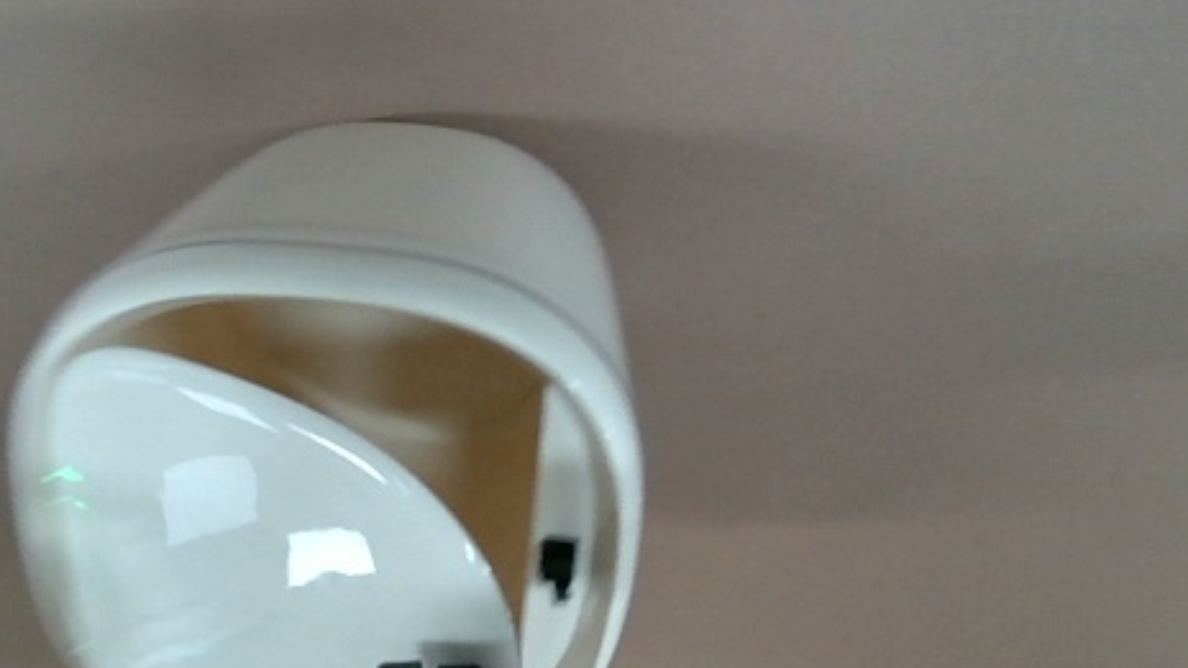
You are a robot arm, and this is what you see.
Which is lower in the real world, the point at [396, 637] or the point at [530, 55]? The point at [530, 55].
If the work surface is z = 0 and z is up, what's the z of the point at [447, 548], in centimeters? About 16.5 centimeters.
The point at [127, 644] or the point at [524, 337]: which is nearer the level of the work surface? The point at [524, 337].
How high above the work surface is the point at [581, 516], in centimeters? About 12.6 centimeters.
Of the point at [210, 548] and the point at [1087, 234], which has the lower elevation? The point at [1087, 234].
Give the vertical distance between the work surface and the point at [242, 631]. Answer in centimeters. About 16.5 centimeters.
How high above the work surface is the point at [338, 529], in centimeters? About 16.4 centimeters.
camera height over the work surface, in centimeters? About 28.7 centimeters.
